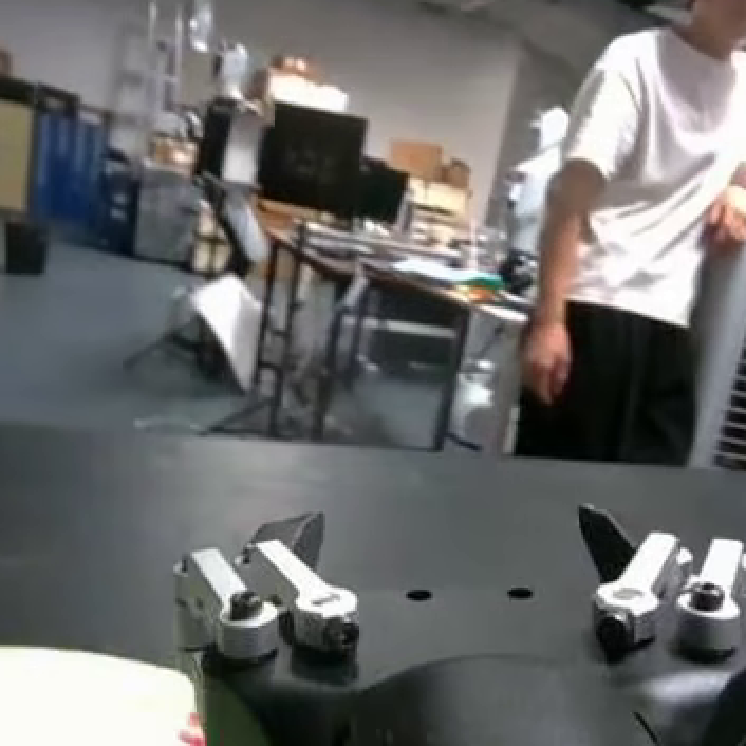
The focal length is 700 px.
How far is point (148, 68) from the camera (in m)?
7.15
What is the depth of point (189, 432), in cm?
268.4
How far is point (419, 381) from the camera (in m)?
4.11
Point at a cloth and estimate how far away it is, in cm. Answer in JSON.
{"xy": [622, 415], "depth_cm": 125.2}
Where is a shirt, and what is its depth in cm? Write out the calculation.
Position in the image: (673, 110)
Opposite edges: (629, 309), (694, 48)
Span in the image = √((694 - 629)² + (309 - 48)²) = 269 px
Physical span ≈ 49.8 cm
Distance = focal length · physical span / span in the image = 700 · 49.8 / 269 = 129.6 cm
